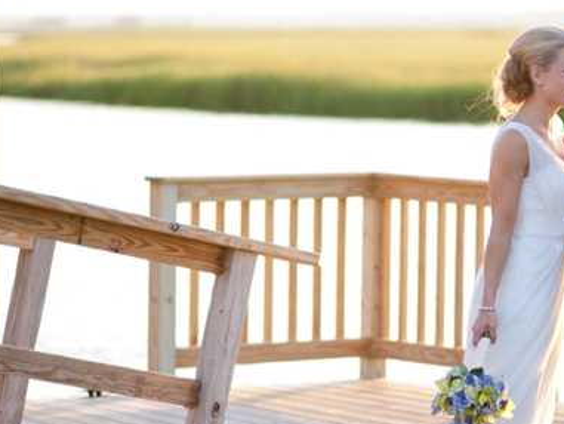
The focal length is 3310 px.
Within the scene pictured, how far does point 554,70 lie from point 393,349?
768 cm

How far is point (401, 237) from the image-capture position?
17.4 m

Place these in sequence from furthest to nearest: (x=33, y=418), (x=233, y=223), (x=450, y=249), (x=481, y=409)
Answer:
(x=233, y=223) → (x=450, y=249) → (x=33, y=418) → (x=481, y=409)

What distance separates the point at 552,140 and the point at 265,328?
23.5 feet

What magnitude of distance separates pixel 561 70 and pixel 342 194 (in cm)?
747

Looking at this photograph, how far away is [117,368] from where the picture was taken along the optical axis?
9837 millimetres

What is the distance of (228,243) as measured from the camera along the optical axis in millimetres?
9907

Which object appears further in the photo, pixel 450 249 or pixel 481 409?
pixel 450 249

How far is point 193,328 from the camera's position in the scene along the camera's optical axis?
55.9ft

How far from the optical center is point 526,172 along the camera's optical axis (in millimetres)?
9879

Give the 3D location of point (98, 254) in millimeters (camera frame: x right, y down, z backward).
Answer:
(-2702, 622, -48839)

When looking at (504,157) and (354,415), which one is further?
(354,415)

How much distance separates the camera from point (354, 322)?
1339 inches

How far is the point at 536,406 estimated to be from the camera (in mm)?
10066

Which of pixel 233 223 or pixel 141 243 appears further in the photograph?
pixel 233 223

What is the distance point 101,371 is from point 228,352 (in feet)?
1.60

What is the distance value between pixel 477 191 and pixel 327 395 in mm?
1256

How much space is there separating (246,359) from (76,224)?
731 cm

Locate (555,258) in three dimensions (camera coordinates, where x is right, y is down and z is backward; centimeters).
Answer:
(83, 14, -998)

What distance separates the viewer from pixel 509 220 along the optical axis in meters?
9.88

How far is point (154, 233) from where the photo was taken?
989 cm

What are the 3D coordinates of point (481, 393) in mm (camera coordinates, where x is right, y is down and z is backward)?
(582, 528, -9627)

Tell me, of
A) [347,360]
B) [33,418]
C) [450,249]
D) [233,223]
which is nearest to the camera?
[33,418]
